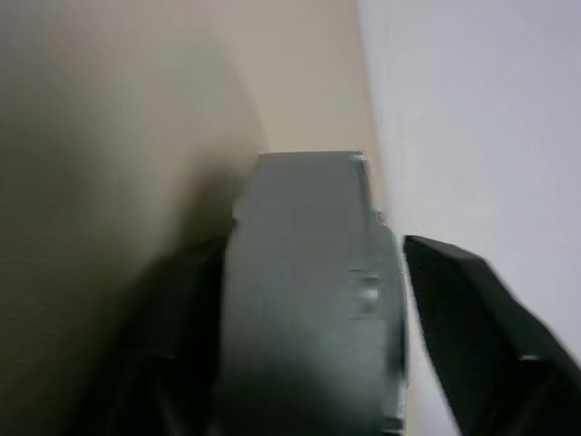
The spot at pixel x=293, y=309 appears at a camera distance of 7 centimeters.
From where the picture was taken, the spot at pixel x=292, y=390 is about 6 centimeters away.
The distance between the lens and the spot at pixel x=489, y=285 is 7 centimeters.
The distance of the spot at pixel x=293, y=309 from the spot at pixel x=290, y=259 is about 1 centimeter.
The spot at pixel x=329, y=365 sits 6 centimeters from the camera.
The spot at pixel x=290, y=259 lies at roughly 7 centimeters from the camera.
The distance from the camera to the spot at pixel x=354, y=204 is 8 centimeters.
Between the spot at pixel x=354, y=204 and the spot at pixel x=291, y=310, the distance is 3 centimeters.
